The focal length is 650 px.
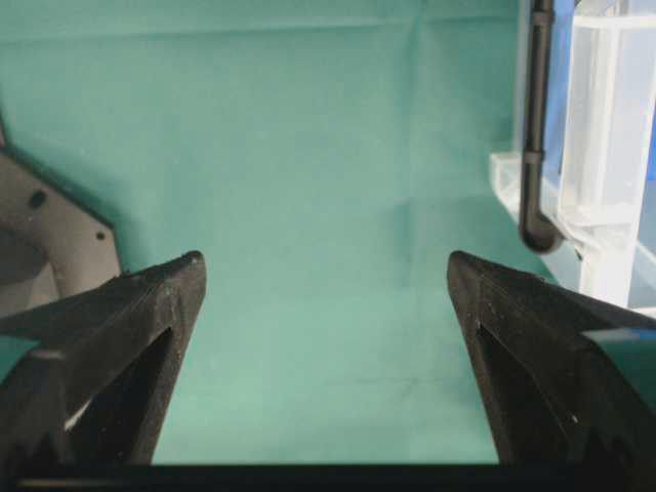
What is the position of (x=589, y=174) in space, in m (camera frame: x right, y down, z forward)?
(0.098, -0.024, 0.234)

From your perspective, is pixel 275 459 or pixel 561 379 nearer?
pixel 561 379

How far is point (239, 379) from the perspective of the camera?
45.6 centimetres

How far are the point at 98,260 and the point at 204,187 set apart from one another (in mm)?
77

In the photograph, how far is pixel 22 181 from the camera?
1.209 feet

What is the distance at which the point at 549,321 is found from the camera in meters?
0.110

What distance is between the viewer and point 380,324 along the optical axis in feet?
1.454

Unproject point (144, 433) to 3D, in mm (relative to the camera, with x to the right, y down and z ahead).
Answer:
(-34, 38, 128)

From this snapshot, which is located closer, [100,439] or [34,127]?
[100,439]

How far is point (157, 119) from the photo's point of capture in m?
0.378

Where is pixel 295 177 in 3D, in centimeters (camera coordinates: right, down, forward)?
(-1.3, -3.8, 39.6)

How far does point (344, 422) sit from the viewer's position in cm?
47.7

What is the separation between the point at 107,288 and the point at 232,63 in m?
0.261

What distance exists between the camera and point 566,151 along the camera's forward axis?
0.788ft

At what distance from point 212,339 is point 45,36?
0.213 meters

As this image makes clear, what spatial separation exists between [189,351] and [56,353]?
0.358 m

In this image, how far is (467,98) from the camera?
1.252ft

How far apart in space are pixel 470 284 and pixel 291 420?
14.02 inches

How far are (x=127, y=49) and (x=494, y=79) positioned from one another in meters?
0.209

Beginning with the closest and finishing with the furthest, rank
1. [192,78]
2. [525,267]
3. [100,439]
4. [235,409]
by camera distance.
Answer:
[100,439] < [192,78] < [525,267] < [235,409]

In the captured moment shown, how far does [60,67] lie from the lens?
1.191ft

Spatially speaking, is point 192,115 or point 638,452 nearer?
point 638,452

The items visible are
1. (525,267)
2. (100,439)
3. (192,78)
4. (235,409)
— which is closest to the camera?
(100,439)
